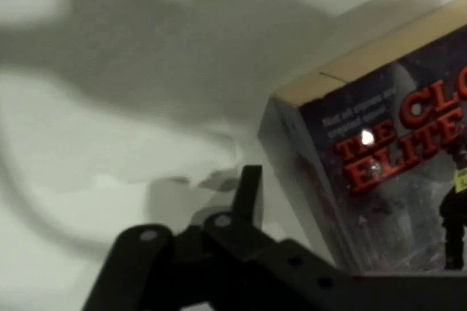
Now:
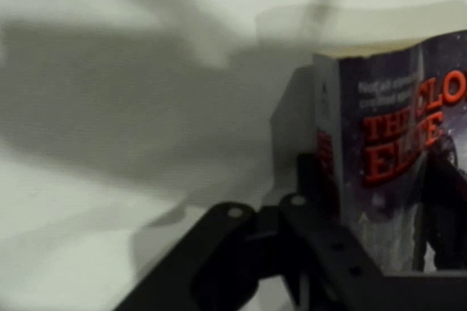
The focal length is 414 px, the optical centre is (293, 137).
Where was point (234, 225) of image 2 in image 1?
on the gripper
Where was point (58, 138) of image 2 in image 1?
[189, 104]
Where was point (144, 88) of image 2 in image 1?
[256, 65]
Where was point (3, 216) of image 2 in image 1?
[147, 163]
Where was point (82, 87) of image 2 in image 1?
[210, 63]
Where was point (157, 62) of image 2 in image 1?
[268, 44]
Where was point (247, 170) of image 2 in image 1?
hidden
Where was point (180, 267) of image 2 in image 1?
on the gripper
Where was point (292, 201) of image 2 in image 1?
on the gripper
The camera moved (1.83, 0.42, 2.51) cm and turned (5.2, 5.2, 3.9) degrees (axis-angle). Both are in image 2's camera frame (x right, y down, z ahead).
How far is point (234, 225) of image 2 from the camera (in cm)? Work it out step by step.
In image 1: it moves with the camera, so can't triangulate
Depth: about 11.1 cm
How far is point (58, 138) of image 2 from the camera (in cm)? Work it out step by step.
In image 1: (189, 104)
Lens distortion: small
With the camera's turn undone = (189, 104) rotated by (-5.2, -5.2, -3.9) degrees = (148, 150)
Parallax in x = 148 - 58 = 90 px
Pixels from centre = 148 - 293 = -145 px
Depth = (focal length * move right - pixels from centre * move ahead) / parallax = (414 * 1.83 - (-145) * 2.51) / 90 = (757.62 - (-363.95)) / 90 = 1121.57 / 90 = 12.5 cm
